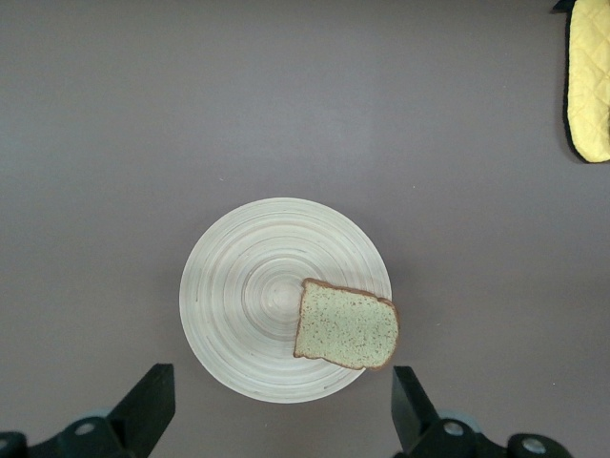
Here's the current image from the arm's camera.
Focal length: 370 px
The distance between the camera and the bread comes out to 20.4 in.
The distance between the camera and the plate comes out to 21.3 in.
The physical width of the bread comes out to 5.4 in.
